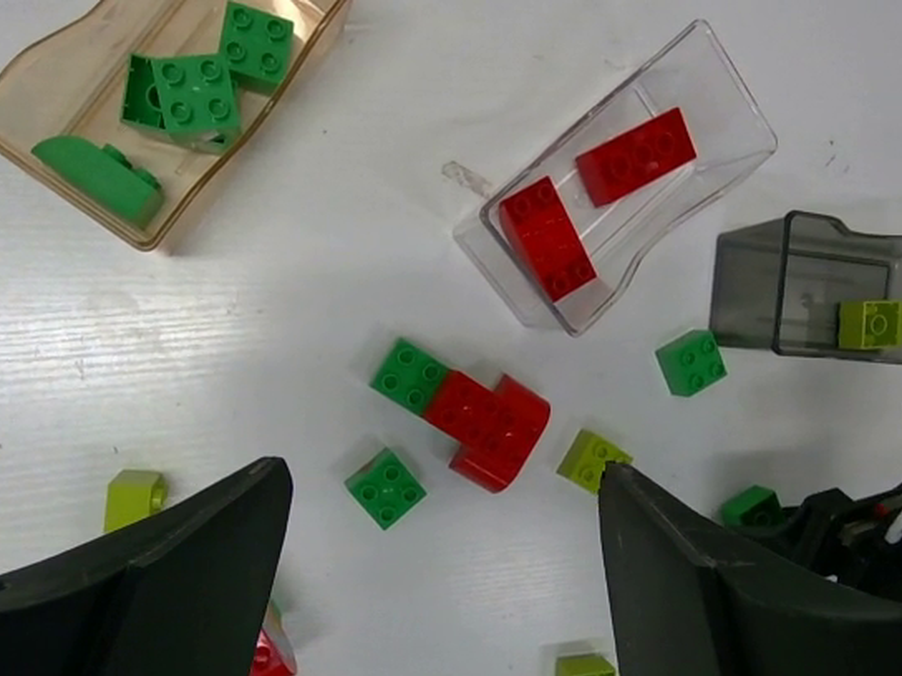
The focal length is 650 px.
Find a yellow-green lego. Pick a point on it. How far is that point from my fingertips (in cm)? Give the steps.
Where the fingertips would meet: at (432, 476), depth ≈ 14.9 cm
Yellow-green lego: at (869, 323), depth ≈ 43.1 cm
Ahead = object depth - fingertip depth = 43.1 - 14.9 = 28.2 cm
Right of the fingertips ≈ 28.0 cm
Down from the fingertips ≈ -7.0 cm
Total distance = √(ahead² + right² + down²) = √(28.2² + 28.0² + (-7.0)²) = 40.4 cm
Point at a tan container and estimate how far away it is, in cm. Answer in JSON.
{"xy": [62, 91], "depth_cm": 30.7}
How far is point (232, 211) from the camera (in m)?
0.335
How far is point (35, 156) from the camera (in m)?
0.278
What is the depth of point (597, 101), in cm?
38.4
